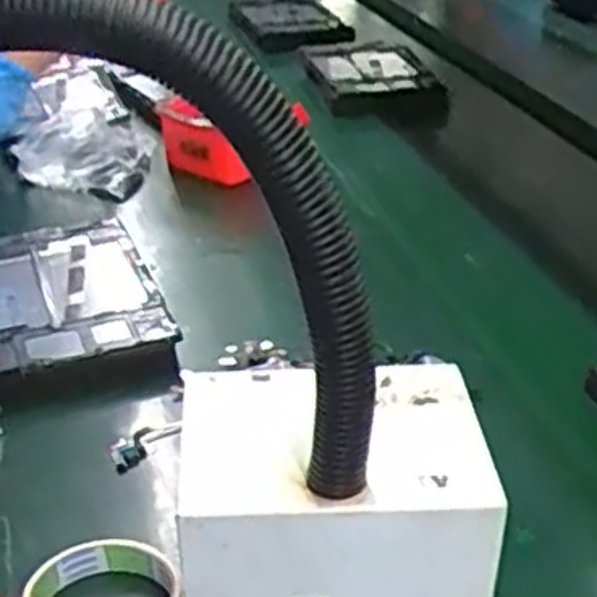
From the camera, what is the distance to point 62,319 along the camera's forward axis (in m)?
0.761

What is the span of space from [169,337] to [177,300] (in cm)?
9.8

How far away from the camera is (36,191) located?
1.069 meters

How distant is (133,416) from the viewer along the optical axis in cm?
68.9

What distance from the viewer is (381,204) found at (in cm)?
107.9

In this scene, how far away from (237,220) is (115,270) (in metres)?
0.216

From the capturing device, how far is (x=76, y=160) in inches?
41.89

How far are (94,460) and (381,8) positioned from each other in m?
2.228

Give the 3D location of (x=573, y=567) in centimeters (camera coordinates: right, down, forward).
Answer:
(16.1, 15.7, 54.9)

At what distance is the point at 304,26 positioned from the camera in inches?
64.30

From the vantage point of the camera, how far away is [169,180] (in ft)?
3.600

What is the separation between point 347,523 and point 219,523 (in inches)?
2.38

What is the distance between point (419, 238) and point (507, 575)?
1.956ft

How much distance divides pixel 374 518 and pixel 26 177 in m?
0.749

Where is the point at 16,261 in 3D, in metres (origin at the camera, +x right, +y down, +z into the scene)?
(-0.250, -0.032, 0.845)

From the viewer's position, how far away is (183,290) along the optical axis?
0.882m

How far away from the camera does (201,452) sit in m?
0.484

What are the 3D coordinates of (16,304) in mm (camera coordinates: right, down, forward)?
(-231, 6, 776)
